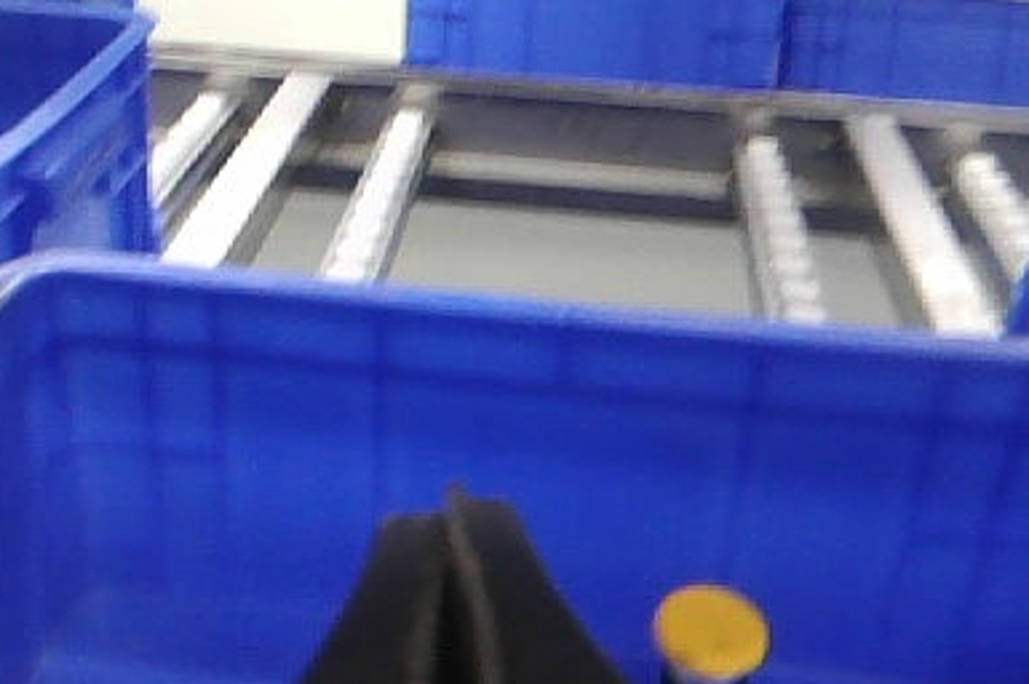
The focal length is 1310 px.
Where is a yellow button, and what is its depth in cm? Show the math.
Position in the image: (712, 631)
Edges: (656, 635), (768, 635)
Apparent size = 768 - 656 = 112 px
Physical size ≈ 3.8 cm
Distance = focal length * physical size / apparent size = 1310 * 3.8 / 112 = 44.4 cm
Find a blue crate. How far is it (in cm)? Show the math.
Position in the image: (493, 9)
Edges: (410, 3), (778, 28)
Apparent size = sqrt((778 - 410)^2 + (28 - 3)^2) = 369 px
Physical size ≈ 42.5 cm
Distance = focal length * physical size / apparent size = 1310 * 42.5 / 369 = 150.9 cm
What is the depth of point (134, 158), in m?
0.789
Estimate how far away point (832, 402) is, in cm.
48.0
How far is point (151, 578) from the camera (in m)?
0.563
